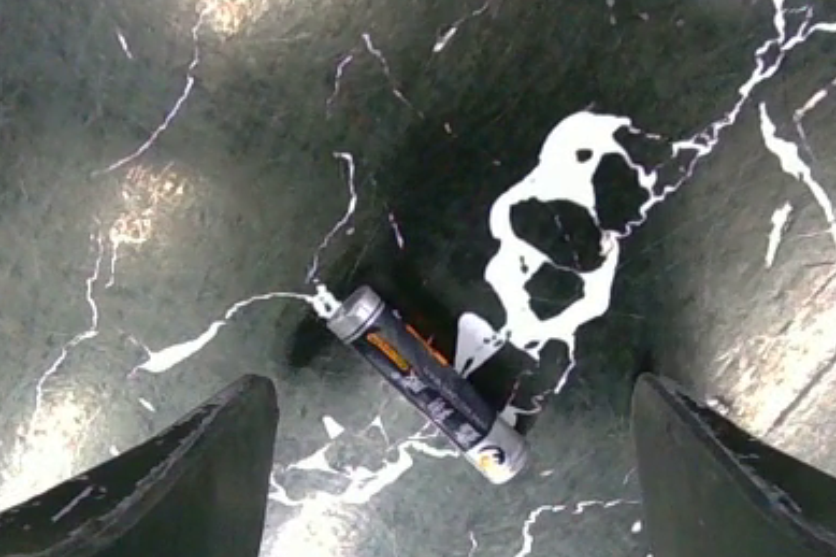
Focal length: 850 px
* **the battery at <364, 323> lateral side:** left
